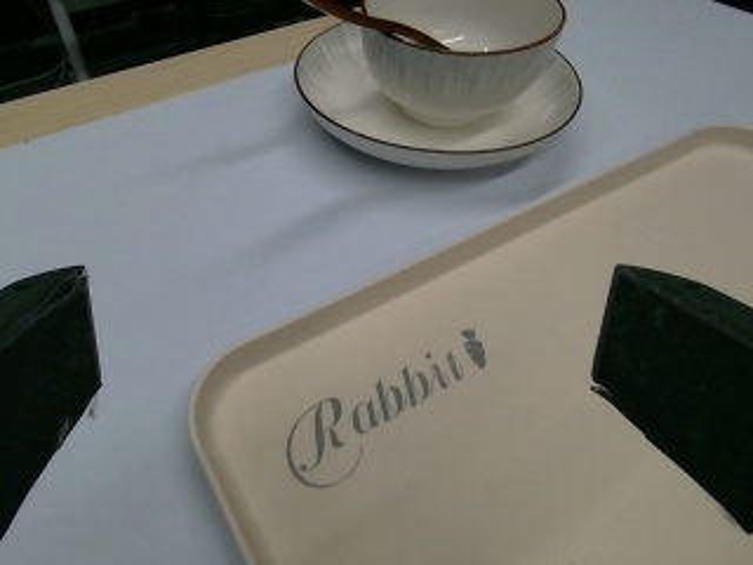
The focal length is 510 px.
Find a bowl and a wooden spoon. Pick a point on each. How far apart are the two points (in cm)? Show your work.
Bowl: at (450, 85), depth ≈ 27.4 cm
Wooden spoon: at (408, 36), depth ≈ 27.9 cm
Offset across the image ≈ 3.6 cm
Depth offset = 27.9 − 27.4 = 0.5 cm
Total distance = √(offset across the image² + depth offset²) = √(3.6² + 0.5²) = 3.6 cm
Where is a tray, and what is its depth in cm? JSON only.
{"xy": [478, 467], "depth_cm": 19.1}
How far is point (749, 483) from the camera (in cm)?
6.6
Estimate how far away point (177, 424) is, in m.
0.205
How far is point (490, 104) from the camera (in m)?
0.289
